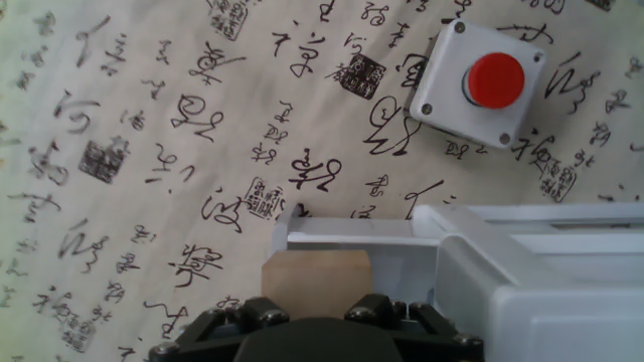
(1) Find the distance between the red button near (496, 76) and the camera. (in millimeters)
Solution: Approx. 268mm
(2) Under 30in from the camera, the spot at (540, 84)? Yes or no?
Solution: Yes
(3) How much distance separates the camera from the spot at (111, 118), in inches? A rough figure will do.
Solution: Approx. 14in
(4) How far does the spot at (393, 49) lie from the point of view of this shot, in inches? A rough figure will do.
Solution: Approx. 14in
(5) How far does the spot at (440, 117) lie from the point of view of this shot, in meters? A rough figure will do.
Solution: Approx. 0.30m
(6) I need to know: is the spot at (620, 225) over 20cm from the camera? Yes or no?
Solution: Yes
